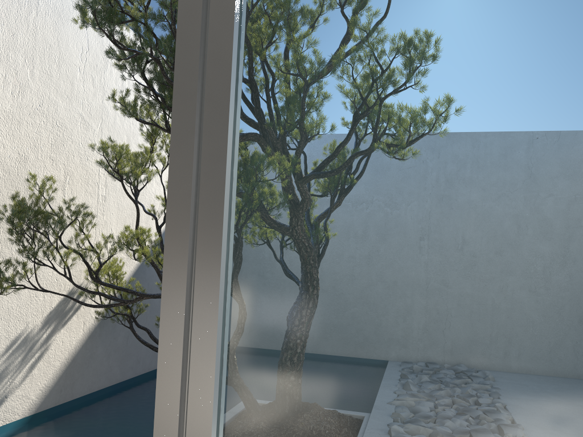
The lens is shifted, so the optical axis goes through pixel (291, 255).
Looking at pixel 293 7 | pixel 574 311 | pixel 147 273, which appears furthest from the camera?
pixel 147 273

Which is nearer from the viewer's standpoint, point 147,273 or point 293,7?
point 293,7

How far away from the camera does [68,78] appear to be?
354 centimetres

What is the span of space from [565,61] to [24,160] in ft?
11.3

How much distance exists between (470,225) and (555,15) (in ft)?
0.44

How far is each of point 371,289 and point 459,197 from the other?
78 millimetres

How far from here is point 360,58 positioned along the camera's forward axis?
326mm

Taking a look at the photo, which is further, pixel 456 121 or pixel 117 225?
pixel 117 225

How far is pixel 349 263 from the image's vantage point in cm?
32

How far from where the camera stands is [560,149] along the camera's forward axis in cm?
30

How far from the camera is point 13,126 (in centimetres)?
308

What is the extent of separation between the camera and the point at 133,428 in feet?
10.9

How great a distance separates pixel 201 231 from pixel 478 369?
0.19 meters

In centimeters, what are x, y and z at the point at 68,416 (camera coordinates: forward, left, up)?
(350, 155, -112)

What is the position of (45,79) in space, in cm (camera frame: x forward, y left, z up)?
(333, 162, 116)

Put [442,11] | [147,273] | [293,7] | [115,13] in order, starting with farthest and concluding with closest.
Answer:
1. [147,273]
2. [115,13]
3. [293,7]
4. [442,11]

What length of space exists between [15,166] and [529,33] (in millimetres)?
3388

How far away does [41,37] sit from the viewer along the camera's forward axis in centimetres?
328

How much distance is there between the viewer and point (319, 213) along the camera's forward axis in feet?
1.08

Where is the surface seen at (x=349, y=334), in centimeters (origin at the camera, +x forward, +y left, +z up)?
(32, -4, -5)

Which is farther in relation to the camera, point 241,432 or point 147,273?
point 147,273

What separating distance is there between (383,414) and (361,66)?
223mm

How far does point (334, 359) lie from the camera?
1.06ft
